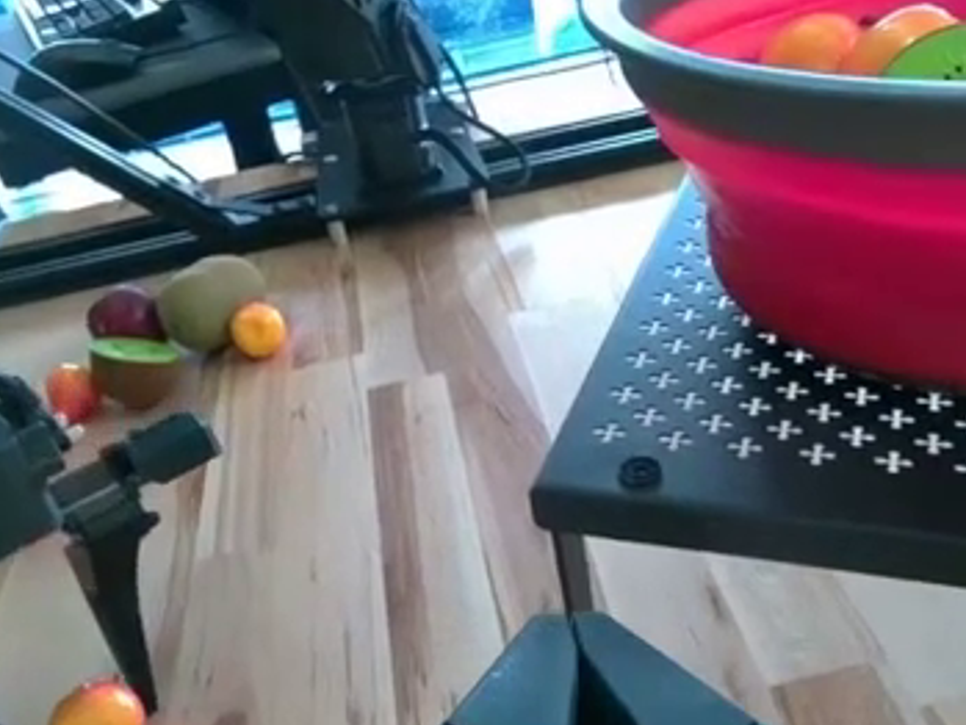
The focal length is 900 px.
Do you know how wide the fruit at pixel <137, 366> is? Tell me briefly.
Close to 4.7 centimeters.
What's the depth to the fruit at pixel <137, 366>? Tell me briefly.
Maybe 50.0 centimeters.
